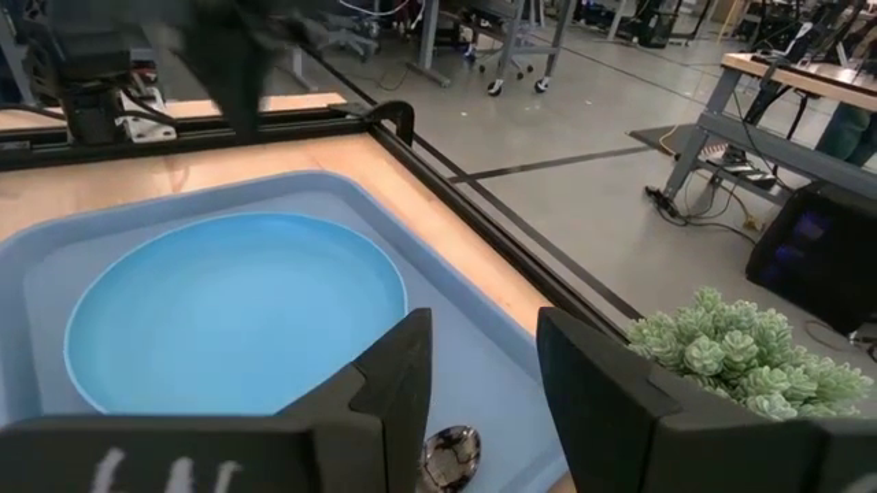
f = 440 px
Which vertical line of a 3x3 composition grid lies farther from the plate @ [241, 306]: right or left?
right
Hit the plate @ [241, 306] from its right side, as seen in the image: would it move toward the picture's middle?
no
